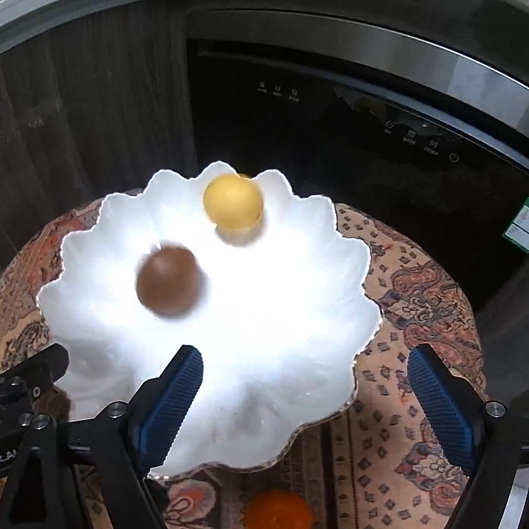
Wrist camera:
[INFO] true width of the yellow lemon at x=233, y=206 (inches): 2
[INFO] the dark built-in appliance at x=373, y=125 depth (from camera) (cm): 32
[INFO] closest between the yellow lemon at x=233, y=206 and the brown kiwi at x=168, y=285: brown kiwi
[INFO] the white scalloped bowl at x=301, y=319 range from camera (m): 0.26
